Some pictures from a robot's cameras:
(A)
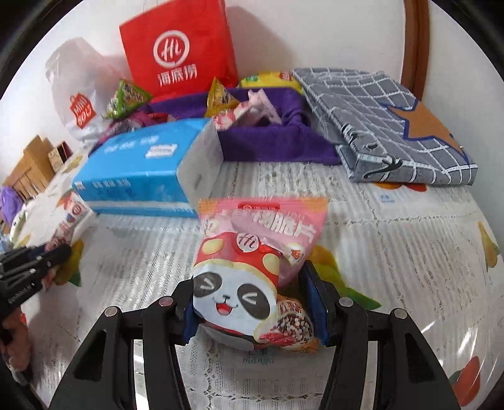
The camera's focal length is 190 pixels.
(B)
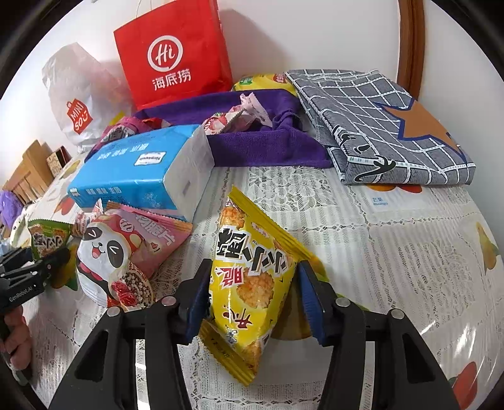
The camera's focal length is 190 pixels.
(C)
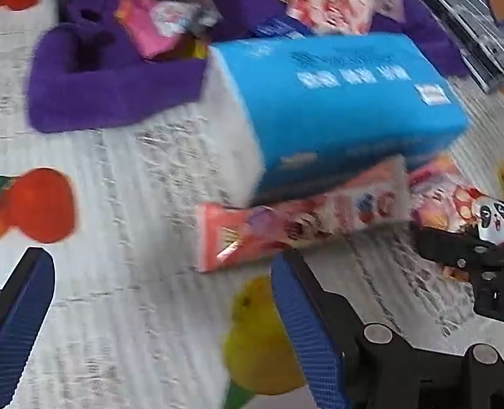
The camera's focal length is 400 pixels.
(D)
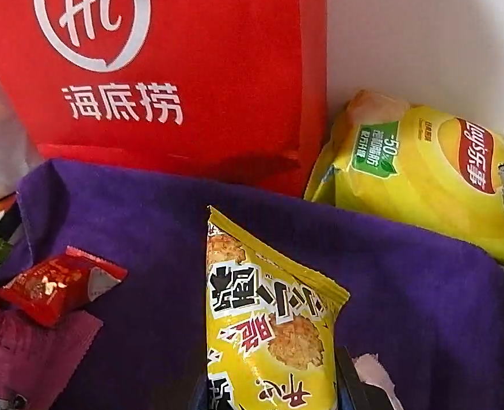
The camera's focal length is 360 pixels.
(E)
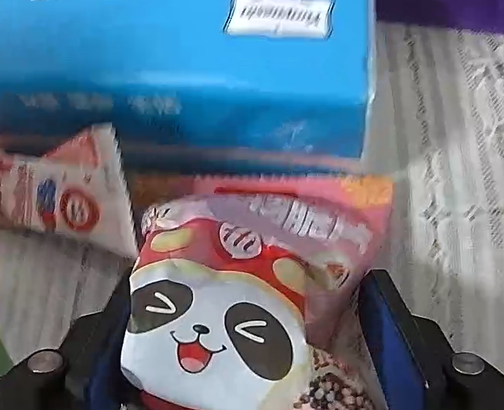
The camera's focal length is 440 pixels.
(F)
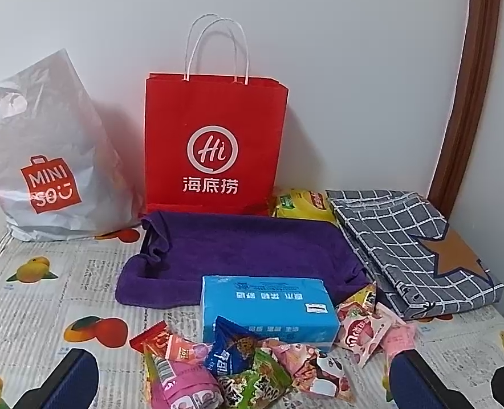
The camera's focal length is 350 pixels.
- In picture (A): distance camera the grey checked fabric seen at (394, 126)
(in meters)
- ~0.216 m
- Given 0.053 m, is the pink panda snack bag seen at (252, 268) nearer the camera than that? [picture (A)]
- no
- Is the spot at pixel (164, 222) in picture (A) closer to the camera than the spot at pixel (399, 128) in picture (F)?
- yes
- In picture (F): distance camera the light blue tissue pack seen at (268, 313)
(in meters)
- ~0.369 m
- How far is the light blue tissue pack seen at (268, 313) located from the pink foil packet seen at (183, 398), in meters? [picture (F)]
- ~0.146 m
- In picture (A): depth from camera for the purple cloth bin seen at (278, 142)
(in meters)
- ~0.187 m
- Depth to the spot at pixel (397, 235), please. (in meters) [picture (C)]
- ~0.243 m
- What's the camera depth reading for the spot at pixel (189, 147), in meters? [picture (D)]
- ~0.207 m
